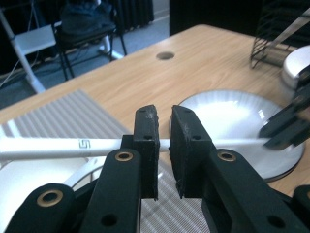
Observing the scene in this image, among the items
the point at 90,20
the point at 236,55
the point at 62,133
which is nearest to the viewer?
the point at 62,133

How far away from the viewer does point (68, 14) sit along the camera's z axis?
1.268 m

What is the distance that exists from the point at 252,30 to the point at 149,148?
160.6 cm

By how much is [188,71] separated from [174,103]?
0.416 ft

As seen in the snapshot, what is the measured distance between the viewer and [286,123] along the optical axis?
19.0 centimetres

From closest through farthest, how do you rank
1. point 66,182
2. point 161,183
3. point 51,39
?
point 66,182, point 161,183, point 51,39

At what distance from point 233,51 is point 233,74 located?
0.114 meters

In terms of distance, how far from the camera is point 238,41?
24.27 inches

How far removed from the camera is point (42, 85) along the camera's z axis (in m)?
1.706

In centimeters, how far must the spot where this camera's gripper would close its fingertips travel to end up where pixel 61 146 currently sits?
5.1

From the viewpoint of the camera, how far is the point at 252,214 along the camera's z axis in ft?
0.160

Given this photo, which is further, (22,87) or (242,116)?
(22,87)

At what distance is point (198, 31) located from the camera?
69.4 cm

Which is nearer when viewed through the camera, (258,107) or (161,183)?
(161,183)

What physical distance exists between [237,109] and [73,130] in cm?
29.0

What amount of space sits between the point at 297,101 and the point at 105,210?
199mm

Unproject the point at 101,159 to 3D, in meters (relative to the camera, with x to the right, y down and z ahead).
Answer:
(-0.056, 0.045, 0.217)

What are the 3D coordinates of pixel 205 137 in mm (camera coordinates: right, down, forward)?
(18, 7, 76)

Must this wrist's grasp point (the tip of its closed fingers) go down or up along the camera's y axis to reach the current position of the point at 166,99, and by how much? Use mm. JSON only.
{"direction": "up", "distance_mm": 42}

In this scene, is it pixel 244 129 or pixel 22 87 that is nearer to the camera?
pixel 244 129

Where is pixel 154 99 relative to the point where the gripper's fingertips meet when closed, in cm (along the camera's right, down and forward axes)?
(-0.5, -4.2, 31.7)

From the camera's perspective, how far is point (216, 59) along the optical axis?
1.774 ft

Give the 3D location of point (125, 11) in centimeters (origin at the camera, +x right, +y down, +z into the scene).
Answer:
(-32.8, -115.6, 229.3)

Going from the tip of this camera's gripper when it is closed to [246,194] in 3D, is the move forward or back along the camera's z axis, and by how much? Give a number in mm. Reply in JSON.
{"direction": "back", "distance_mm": 59}

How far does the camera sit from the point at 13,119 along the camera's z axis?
1.336 ft

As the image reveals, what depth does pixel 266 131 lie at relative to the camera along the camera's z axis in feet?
0.643

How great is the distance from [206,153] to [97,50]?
2.235 metres
